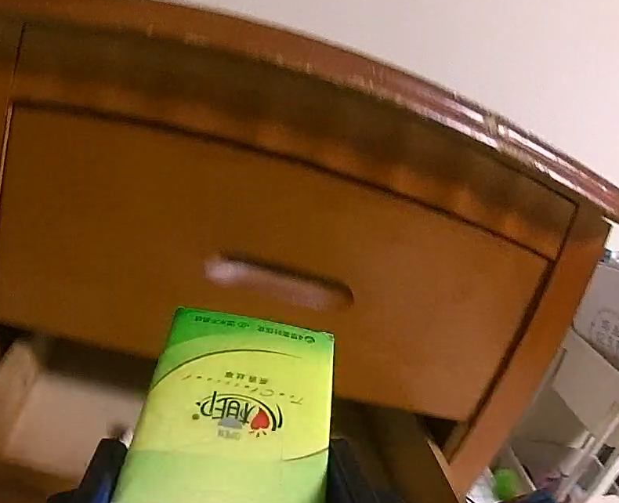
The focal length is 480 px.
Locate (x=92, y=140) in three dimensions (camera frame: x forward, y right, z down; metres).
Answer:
(0.255, -0.122, -0.068)

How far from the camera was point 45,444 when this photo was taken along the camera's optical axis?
11.94 inches

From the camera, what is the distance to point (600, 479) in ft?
1.923

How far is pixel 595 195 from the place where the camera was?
29.6 cm

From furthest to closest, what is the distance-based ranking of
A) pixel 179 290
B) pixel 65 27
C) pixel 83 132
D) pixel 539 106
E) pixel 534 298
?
pixel 539 106 → pixel 534 298 → pixel 179 290 → pixel 83 132 → pixel 65 27

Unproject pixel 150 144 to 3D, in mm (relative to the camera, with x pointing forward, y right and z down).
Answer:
(263, -89, -64)

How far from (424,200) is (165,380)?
0.230 m

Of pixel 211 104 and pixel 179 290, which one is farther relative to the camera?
pixel 179 290

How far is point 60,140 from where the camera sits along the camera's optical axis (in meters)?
0.251

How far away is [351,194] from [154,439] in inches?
8.62

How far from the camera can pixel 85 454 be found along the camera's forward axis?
0.313m

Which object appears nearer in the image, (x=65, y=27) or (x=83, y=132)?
(x=65, y=27)

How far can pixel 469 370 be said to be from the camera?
35.4 cm

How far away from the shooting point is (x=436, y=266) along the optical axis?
320mm

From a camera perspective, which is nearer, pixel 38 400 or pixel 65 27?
pixel 65 27

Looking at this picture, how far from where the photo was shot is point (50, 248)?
10.62 inches

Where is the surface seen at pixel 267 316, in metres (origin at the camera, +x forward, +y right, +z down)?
(0.311, -0.027, 0.043)

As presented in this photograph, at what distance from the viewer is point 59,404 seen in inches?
13.88

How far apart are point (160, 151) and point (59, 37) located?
0.092m

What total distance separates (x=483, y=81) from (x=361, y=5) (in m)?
0.214

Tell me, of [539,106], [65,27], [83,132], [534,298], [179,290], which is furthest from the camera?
[539,106]

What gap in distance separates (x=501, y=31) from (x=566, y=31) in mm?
144

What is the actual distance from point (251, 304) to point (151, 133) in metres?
0.124
